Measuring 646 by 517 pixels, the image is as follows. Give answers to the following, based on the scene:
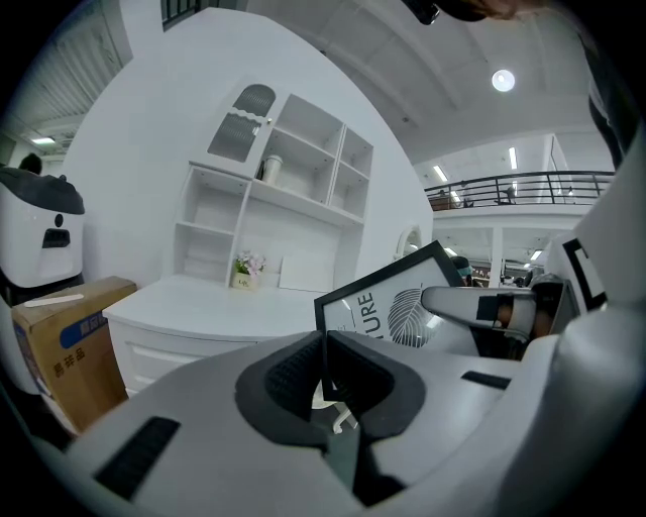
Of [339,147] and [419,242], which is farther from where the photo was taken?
[419,242]

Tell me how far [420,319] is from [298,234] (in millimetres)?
917

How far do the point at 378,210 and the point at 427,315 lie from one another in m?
1.359

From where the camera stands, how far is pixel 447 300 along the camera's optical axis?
0.111 meters

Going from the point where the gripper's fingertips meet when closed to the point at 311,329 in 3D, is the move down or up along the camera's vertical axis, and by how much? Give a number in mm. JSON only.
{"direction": "down", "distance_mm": 160}

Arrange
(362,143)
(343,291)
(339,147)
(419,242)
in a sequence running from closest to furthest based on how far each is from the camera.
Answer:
(343,291) < (339,147) < (362,143) < (419,242)

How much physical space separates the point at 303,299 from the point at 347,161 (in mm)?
1108

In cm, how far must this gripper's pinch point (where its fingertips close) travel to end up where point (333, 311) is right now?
10.7

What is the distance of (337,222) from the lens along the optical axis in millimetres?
1036

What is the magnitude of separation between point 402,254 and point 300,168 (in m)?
1.276

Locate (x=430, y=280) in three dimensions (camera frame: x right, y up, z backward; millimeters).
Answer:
(119, -24, -147)

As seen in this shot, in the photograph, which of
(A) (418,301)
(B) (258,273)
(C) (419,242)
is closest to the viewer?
(A) (418,301)

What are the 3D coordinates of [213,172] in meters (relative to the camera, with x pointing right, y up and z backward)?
(-0.464, 0.367, -0.514)

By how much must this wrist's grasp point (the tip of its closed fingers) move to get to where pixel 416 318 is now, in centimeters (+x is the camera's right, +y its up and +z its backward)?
(9.0, -1.0, -2.9)

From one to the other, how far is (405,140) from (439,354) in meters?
5.804

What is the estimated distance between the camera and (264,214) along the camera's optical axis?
0.871 metres

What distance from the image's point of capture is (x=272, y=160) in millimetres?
683

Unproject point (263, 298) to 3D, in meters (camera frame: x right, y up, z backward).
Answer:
(-0.256, -0.174, -0.626)

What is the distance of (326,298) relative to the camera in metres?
0.229

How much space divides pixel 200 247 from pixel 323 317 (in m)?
0.824

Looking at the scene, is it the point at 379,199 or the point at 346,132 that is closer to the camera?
the point at 346,132

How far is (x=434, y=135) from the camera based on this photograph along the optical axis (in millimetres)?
3007

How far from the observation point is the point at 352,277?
94.8cm

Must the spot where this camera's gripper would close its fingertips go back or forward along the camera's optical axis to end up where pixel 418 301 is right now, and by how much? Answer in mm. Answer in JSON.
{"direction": "forward", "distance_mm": 36}

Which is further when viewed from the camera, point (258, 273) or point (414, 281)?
point (258, 273)

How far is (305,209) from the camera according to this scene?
0.889m

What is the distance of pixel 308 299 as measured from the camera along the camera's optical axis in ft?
2.589
